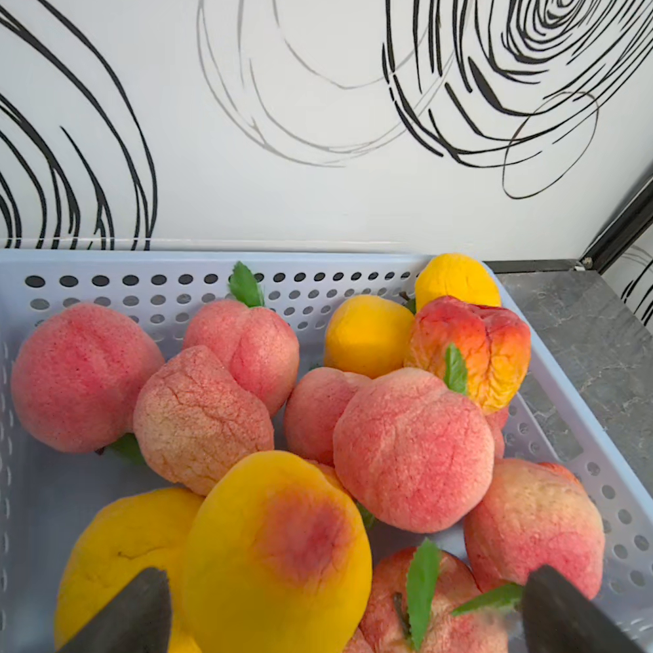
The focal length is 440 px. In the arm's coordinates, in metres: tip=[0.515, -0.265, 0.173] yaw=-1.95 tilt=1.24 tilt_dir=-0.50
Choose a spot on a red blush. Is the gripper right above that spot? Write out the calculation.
Red blush: at (312, 535)
Spot straight below the gripper: (278, 642)
Gap right in the picture: about 0.005 m
Gap up in the picture: about 0.026 m
Picture right, in the arm's axes = (cos(yaw), sin(yaw)) = (cos(-1.95), sin(-1.95)) = (-0.370, -0.929)
Picture up, in the arm's axes = (-sin(yaw), cos(yaw)) = (0.929, -0.370)
Move = gap right * picture right + gap up * picture up = 0.005 * (-0.370, -0.929) + 0.026 * (0.929, -0.370) = (0.022, -0.014) m
New position = tip + move = (0.515, -0.265) + (0.022, -0.014) = (0.537, -0.279) m
Distance to move = sqrt(0.022^2 + (-0.014)^2) = 0.026 m
Lined up (within 0.02 m)? 0.026 >= 0.02, so no
